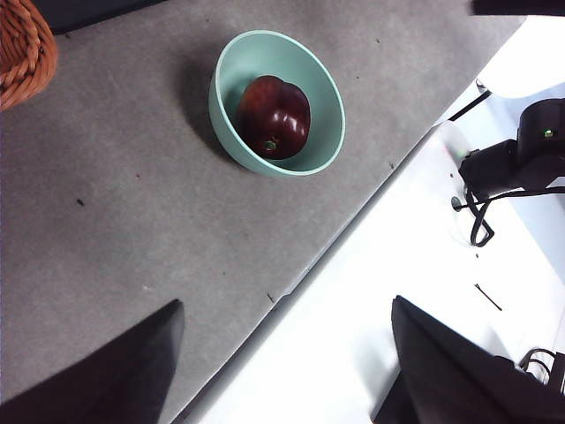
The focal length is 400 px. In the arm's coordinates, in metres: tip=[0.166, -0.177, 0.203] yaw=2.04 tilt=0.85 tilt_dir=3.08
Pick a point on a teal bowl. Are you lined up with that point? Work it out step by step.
Teal bowl: at (258, 53)
Going straight down, the gripper lands at: (154, 337)
Gap right in the picture ≈ 0.052 m
Gap up in the picture ≈ 0.228 m
Picture right, in the arm's axes = (cos(yaw), sin(yaw)) = (cos(2.04), sin(2.04)) = (-0.452, 0.892)
Picture up, in the arm's axes = (-sin(yaw), cos(yaw)) = (-0.892, -0.452)
Move = gap right · picture right + gap up · picture up = 0.052 · (-0.452, 0.892) + 0.228 · (-0.892, -0.452) = (-0.227, -0.057) m
New position = tip + move = (0.166, -0.177) + (-0.227, -0.057) = (-0.061, -0.234) m
Length of the move = √((-0.227)² + (-0.057)²) = 0.234 m
Lined up (within 0.02 m)? 0.234 ≥ 0.02, so no
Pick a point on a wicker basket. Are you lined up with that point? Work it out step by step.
Wicker basket: at (28, 48)
Going straight down, the gripper lands at: (154, 337)
Gap right in the picture ≈ -0.098 m
Gap up in the picture ≈ 0.141 m
Picture right, in the arm's axes = (cos(yaw), sin(yaw)) = (cos(2.04), sin(2.04)) = (-0.452, 0.892)
Picture up, in the arm's axes = (-sin(yaw), cos(yaw)) = (-0.892, -0.452)
Move = gap right · picture right + gap up · picture up = -0.098 · (-0.452, 0.892) + 0.141 · (-0.892, -0.452) = (-0.081, -0.151) m
New position = tip + move = (0.166, -0.177) + (-0.081, -0.151) = (0.085, -0.328) m
Length of the move = √((-0.081)² + (-0.151)²) = 0.171 m
Lined up (within 0.02 m)? 0.171 ≥ 0.02, so no
